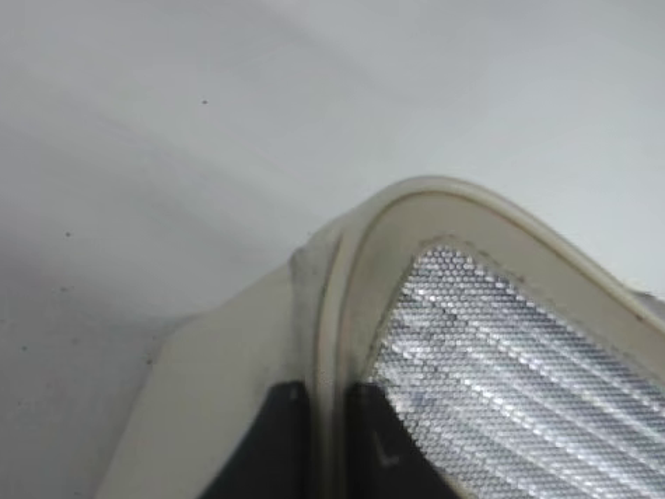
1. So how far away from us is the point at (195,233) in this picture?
~26.3 cm
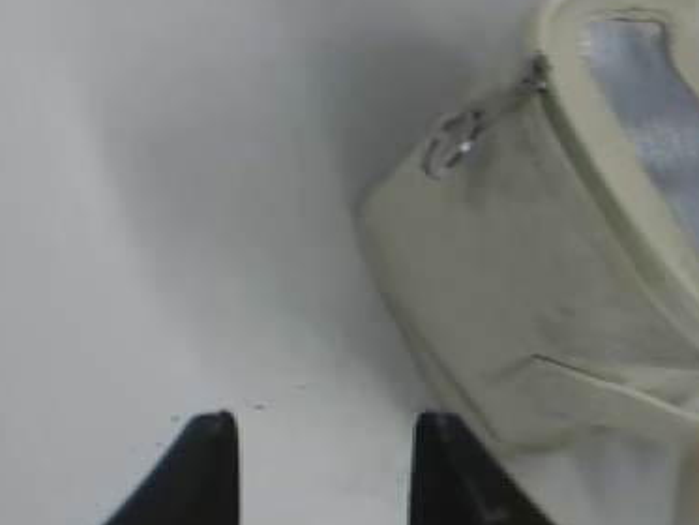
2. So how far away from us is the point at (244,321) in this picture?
~37.3 cm
